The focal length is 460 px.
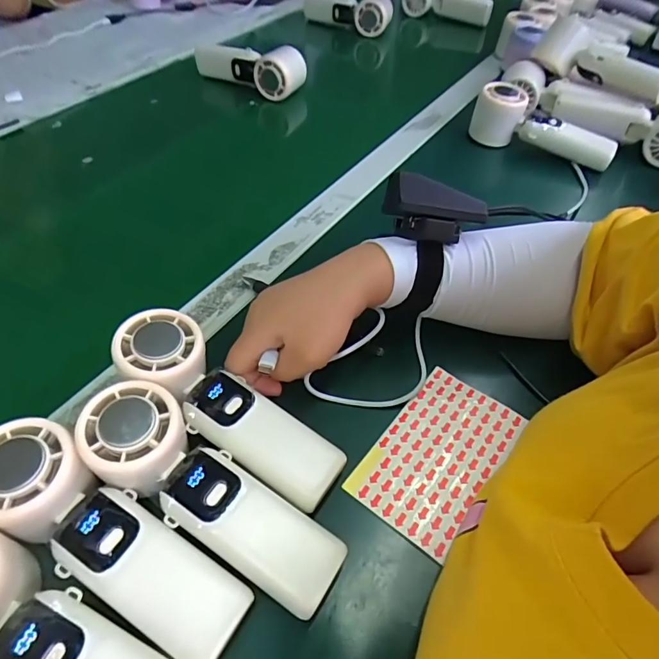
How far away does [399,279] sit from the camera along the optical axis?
1.013 feet

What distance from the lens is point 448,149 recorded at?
573 mm

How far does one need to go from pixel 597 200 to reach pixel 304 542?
1.645 feet

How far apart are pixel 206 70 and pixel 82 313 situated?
667 mm

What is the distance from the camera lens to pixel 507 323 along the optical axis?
0.353 meters

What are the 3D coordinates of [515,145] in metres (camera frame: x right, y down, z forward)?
(0.228, -0.225, 0.564)

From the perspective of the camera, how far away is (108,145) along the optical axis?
2.668ft

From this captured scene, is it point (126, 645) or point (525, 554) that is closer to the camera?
point (525, 554)

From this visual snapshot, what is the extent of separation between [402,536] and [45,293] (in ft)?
3.434

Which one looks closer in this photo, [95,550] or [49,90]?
[95,550]

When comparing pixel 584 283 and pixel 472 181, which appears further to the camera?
pixel 472 181

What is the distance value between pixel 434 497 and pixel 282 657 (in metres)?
0.122

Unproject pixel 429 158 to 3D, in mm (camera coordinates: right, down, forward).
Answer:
(122, -207, 559)

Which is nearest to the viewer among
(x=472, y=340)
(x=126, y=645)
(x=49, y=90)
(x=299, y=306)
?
(x=126, y=645)

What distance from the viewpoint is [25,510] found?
233mm

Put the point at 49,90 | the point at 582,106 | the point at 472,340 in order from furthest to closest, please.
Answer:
1. the point at 49,90
2. the point at 582,106
3. the point at 472,340

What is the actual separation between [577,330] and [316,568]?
0.754 feet

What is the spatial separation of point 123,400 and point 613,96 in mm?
623

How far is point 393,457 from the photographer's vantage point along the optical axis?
1.003 feet

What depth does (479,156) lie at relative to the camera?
1.883 feet

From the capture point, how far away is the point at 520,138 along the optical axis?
1.813ft

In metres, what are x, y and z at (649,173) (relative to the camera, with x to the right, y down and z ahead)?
(0.374, -0.182, 0.538)

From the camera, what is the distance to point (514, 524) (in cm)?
21.1
